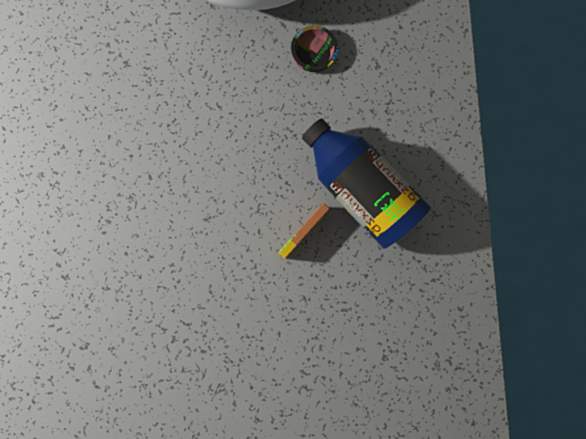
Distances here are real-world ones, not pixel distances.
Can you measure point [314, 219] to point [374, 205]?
6.5cm
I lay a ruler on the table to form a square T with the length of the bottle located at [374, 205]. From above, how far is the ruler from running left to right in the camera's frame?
42°
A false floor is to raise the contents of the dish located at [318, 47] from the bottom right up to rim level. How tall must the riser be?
1.1cm
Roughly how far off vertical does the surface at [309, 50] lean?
90°
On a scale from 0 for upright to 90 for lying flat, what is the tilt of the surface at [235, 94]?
90°
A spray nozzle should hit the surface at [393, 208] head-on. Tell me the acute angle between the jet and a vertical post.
8°
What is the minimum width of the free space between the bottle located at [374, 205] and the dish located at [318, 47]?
6.5cm
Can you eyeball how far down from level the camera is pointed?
84°
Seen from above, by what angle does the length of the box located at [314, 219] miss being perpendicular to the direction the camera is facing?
48°
